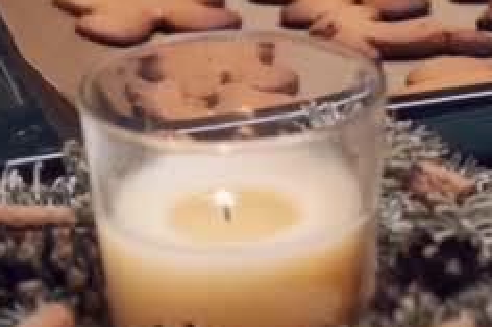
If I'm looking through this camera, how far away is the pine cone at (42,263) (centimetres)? Approx. 97.1 centimeters.
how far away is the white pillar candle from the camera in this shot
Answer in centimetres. Approx. 92.9 centimeters.
